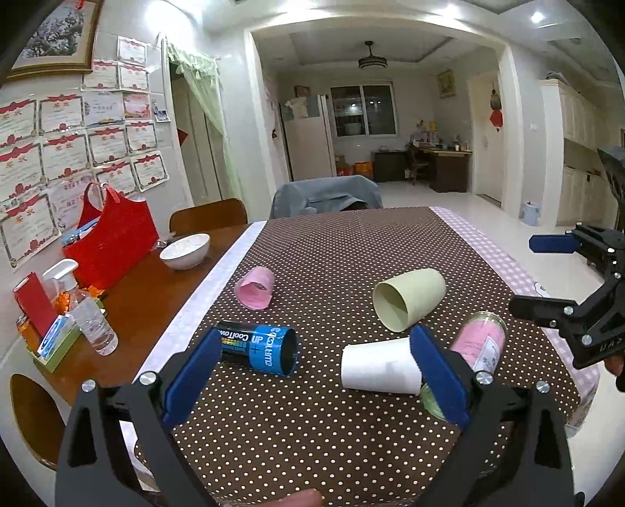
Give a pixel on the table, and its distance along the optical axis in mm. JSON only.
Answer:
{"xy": [351, 242], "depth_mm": 626}

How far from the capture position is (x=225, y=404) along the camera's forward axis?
0.26 meters

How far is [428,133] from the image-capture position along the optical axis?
13.218 ft

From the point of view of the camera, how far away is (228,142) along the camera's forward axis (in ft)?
6.67

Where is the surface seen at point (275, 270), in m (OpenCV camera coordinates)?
(-0.083, 0.021, 0.556)

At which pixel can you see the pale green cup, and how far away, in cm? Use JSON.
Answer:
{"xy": [408, 298], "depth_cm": 30.0}

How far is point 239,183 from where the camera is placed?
2246mm

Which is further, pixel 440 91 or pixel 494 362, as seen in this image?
pixel 440 91

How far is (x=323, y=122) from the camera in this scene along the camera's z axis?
10.648 ft

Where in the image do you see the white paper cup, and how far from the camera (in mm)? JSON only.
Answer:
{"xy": [377, 365], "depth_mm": 234}

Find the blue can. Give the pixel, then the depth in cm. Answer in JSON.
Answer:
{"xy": [258, 347], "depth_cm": 27.7}

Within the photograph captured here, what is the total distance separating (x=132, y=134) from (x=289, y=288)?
3.983 ft

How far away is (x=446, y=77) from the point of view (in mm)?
2779

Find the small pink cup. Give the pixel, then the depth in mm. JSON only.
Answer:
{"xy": [256, 288], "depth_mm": 429}

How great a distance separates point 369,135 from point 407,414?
16.470 feet

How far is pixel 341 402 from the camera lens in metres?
0.25

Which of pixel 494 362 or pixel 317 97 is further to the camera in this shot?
pixel 317 97

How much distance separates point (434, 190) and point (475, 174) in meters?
0.81

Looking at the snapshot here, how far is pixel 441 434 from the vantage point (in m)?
0.18

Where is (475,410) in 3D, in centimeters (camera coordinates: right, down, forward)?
(5.1, 4.7, 5.1)

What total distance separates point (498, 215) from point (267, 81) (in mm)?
3443

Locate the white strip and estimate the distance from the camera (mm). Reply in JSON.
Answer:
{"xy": [203, 300], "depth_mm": 481}
